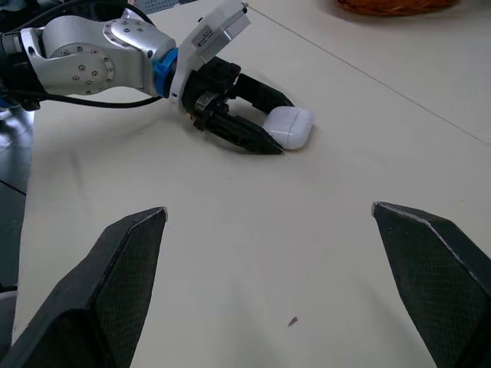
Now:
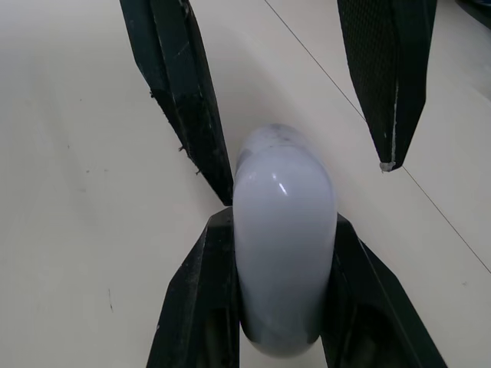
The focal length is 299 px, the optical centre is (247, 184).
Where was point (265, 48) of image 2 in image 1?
[333, 82]
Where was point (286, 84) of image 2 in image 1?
[357, 102]
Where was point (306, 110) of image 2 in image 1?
[378, 116]
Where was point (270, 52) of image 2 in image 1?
[338, 83]
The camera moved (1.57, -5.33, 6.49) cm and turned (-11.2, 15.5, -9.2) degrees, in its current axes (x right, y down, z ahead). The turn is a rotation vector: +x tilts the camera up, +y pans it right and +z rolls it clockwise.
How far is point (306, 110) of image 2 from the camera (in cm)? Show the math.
In image 1: (378, 116)
Lens distortion: small
Corrected for the turn = (378, 116) rotated by (11.2, -15.5, 9.2) degrees = (308, 75)
Disparity in y = 75 - 110 = -35 px
Pixels from centre = 75 - 184 = -109 px
Depth = (focal length × move down - pixels from centre × move ahead) / disparity = (299 × (-5.33) - (-109) × 6.49) / (-35) = (-1593.67 - (-707.41)) / (-35) = -886.26 / (-35) = 25.3 cm
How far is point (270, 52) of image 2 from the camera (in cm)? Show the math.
In image 1: (338, 83)
Lens distortion: small
Corrected for the turn = (338, 83) rotated by (11.2, -15.5, 9.2) degrees = (278, 30)
Disparity in y = 30 - 52 = -22 px
Pixels from centre = 30 - 184 = -154 px
Depth = (focal length × move down - pixels from centre × move ahead) / disparity = (299 × (-5.33) - (-154) × 6.49) / (-22) = (-1593.67 - (-999.46)) / (-22) = -594.21 / (-22) = 27.0 cm
